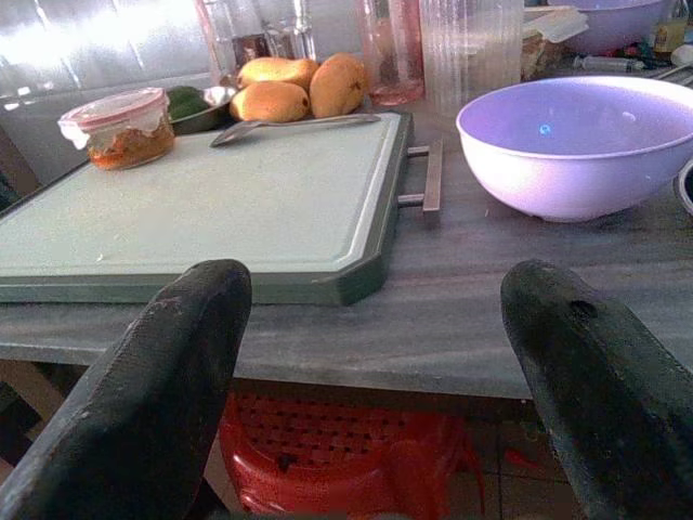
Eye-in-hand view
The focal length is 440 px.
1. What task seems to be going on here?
The gripper seems to be getting ready to handle kitchen items or food on the counter.
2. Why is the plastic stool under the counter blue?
The plastic stool under the counter is red, not blue.
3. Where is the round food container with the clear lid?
It is on the cutting board, near the far left edge.
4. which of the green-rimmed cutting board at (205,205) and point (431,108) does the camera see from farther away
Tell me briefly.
Looks like point (431,108).
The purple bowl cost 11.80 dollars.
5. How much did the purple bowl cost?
11.80 dollars
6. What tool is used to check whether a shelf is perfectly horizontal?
A spirit level
